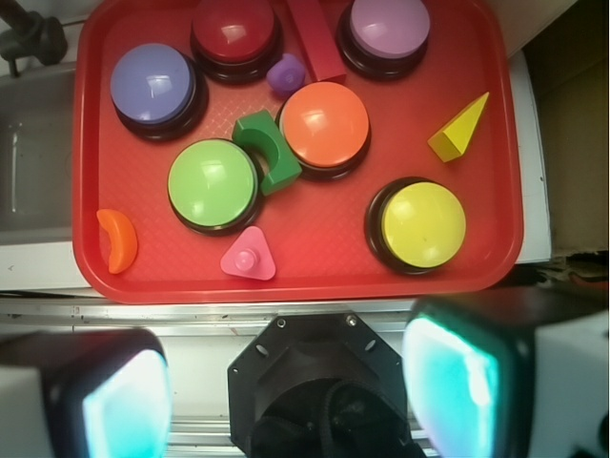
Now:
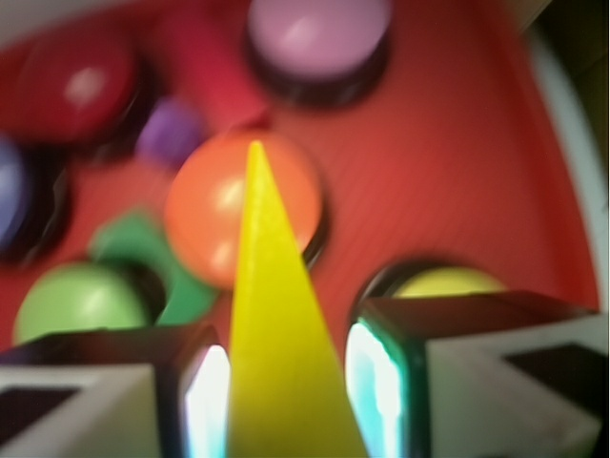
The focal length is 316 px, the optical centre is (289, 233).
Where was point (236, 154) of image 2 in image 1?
[328, 92]
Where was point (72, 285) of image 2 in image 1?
[217, 147]
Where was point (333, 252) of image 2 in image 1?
[367, 165]
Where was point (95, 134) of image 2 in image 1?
[241, 62]
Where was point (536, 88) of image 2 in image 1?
[507, 93]
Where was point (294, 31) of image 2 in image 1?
[372, 29]
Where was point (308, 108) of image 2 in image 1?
[369, 76]
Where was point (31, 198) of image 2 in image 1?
[192, 92]
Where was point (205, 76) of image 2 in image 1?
[311, 43]
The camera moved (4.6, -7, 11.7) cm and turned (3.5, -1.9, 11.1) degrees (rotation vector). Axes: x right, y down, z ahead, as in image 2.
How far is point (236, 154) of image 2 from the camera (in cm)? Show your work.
Same point in image 1: (328, 92)
Lens distortion: small
With the camera's turn undone = (328, 92) rotated by (-3.5, 1.9, -11.1) degrees = (312, 108)
Disparity in x = 312 − 236 = 76 px
Pixels from centre = 312 − 289 = 23 px
Depth = (focal length × move right − pixels from centre × move ahead) / disparity = (316 × 4.6 − 23 × 11.7) / 76 = (1453.6 − 269.1) / 76 = 1184.5 / 76 = 15.6 cm
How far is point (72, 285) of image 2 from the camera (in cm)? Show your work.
Same point in image 1: (217, 147)
Lens distortion: too large to triangulate
Depth by eye ≈ 15.2 cm
